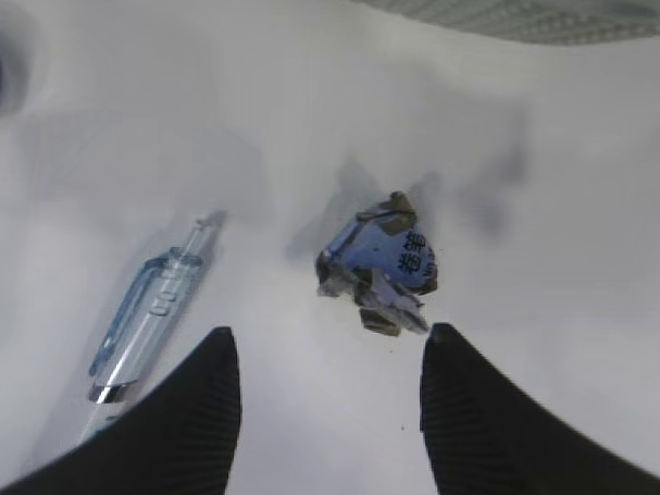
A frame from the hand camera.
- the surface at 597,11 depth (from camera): 15.2 cm
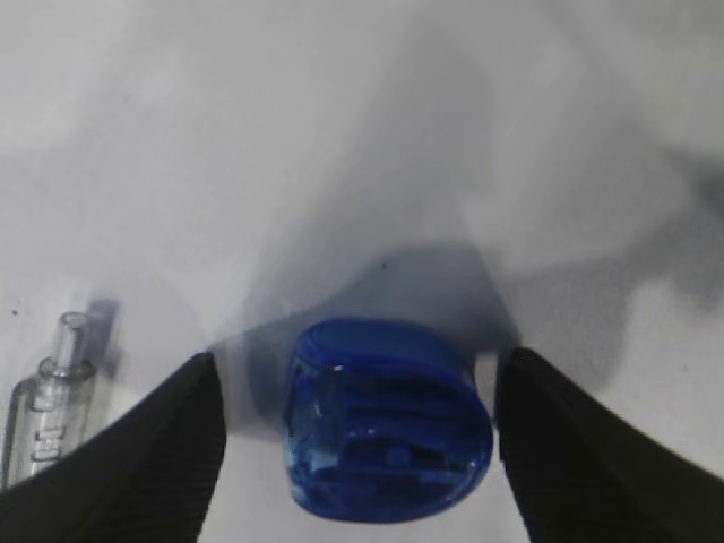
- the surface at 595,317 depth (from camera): 11.6 cm
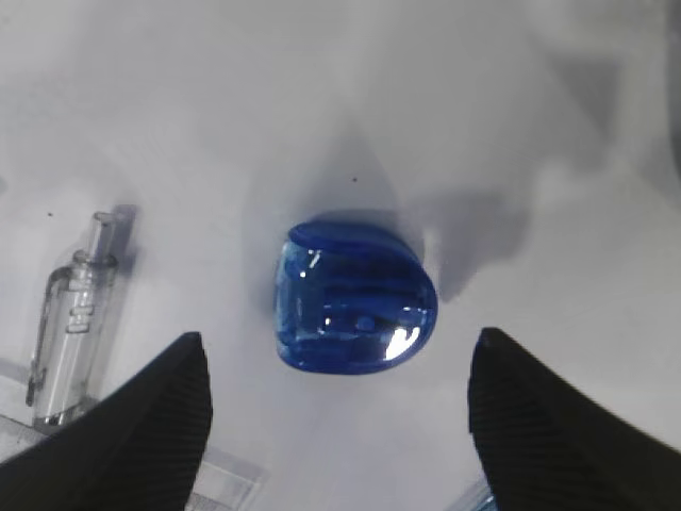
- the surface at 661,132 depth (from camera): 13.6 cm
